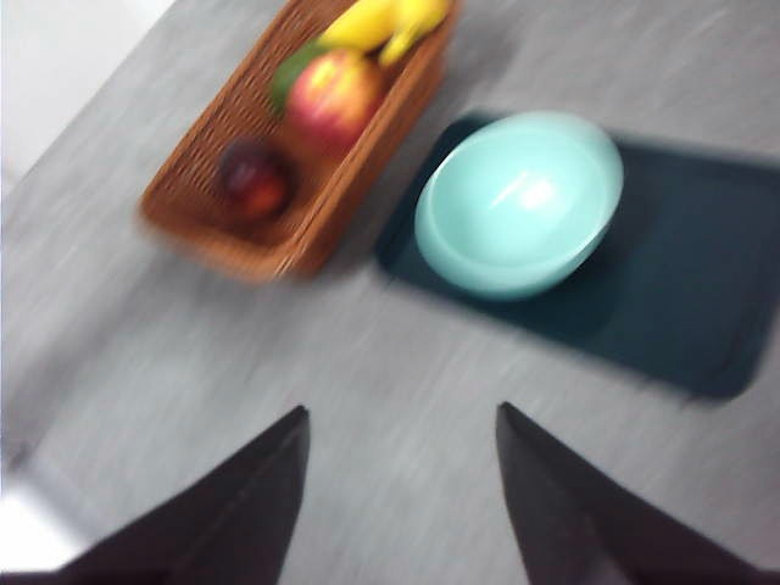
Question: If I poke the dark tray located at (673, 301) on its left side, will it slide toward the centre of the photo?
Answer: no

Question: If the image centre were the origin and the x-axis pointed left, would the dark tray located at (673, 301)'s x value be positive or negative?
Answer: negative

